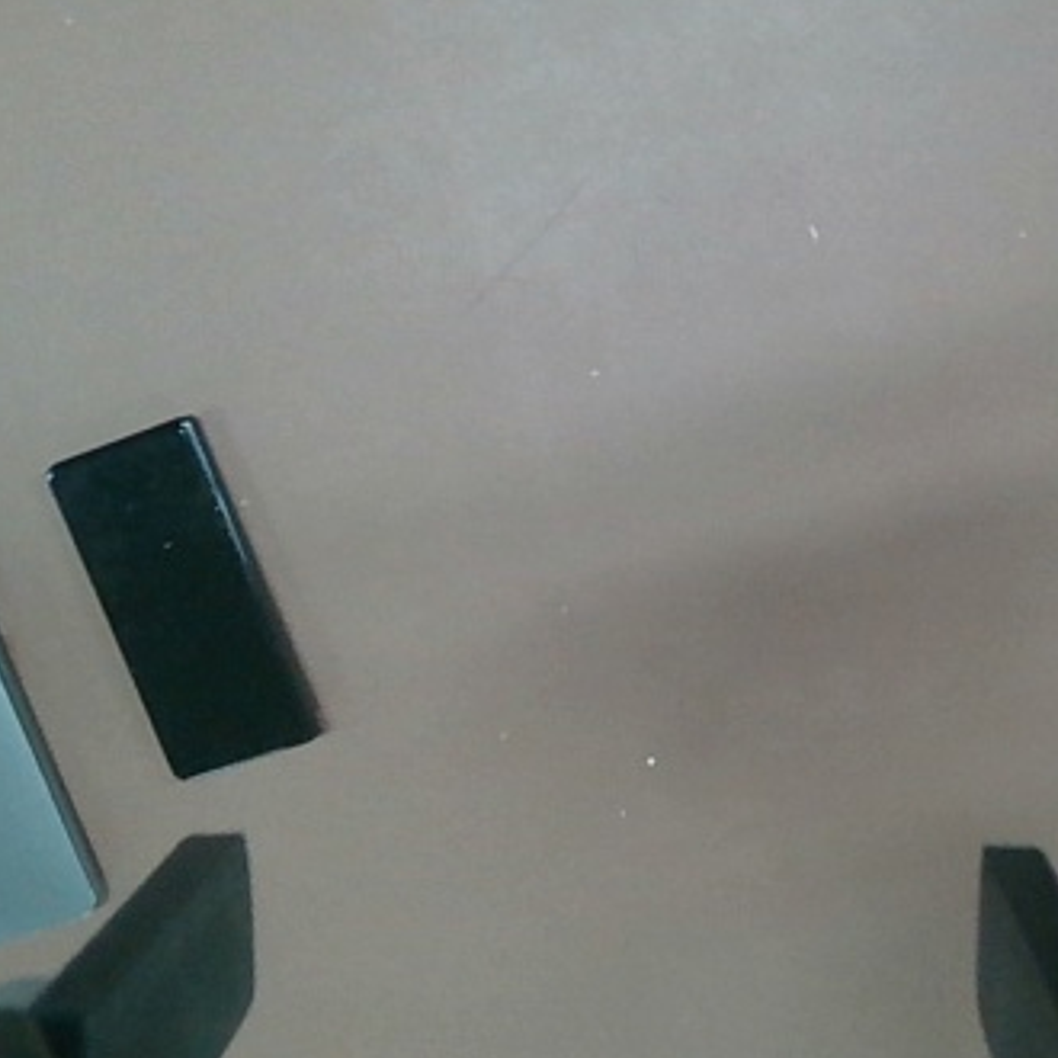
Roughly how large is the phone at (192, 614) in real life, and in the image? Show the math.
Real size ≈ 15.8 cm
Endpoints: (119, 440), (252, 756)
Size in the image = √((252 − 119)² + (756 − 440)²) = 343 px
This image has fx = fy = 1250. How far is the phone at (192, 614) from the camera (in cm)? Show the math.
Distance from the camera = focal length × real size / size in the image = 1250 × 15.8 / 343 = 57.6 cm
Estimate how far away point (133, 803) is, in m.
0.586
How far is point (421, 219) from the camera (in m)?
0.540
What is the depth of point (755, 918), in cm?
58.6
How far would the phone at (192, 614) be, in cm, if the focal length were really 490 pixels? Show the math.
Distance from the camera = focal length × real size / size in the image = 490 × 15.8 / 343 = 22.6 cm
